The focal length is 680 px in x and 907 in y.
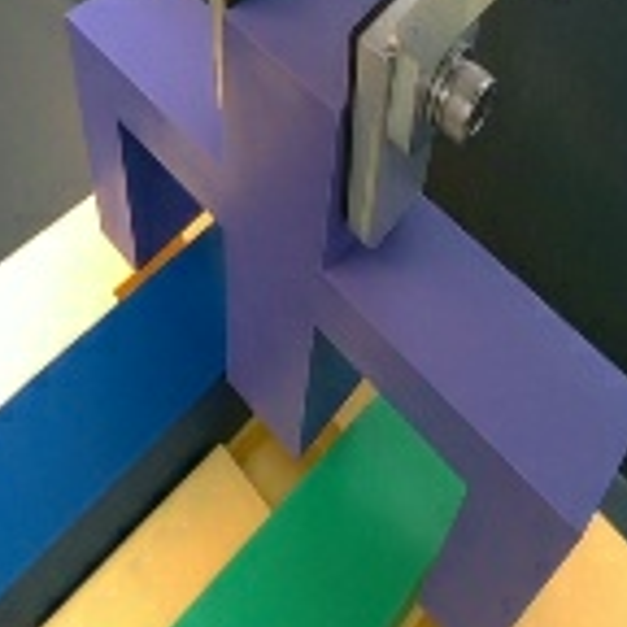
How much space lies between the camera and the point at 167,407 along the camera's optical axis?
0.656 ft

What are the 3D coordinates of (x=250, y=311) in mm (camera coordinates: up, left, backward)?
(1, 16, -174)

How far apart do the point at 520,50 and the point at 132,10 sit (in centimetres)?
16.7

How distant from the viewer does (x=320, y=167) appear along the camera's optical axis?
12.7 cm

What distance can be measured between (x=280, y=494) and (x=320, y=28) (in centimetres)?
15.4

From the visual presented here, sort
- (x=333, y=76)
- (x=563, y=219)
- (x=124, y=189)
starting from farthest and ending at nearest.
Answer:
(x=563, y=219), (x=124, y=189), (x=333, y=76)

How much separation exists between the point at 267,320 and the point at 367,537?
0.06m

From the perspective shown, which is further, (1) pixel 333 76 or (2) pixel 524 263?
(2) pixel 524 263

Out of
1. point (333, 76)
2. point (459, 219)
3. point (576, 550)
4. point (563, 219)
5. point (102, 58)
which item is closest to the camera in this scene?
point (333, 76)

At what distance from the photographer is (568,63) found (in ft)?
0.87

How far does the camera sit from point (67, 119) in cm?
36.1

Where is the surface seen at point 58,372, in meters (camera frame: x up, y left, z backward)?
(-0.013, 0.076, -0.200)

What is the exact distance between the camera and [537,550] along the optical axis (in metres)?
0.13

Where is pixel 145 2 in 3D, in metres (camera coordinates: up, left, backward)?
(0.063, 0.045, -0.178)

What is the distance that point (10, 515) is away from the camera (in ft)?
0.59

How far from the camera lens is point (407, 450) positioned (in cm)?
20.3

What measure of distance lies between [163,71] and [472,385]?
94 millimetres

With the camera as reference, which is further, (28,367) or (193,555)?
(28,367)

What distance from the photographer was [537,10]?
0.27m

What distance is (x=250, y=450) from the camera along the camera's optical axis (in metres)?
0.25

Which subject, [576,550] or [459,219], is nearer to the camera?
[576,550]

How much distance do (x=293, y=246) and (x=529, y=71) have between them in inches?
6.79
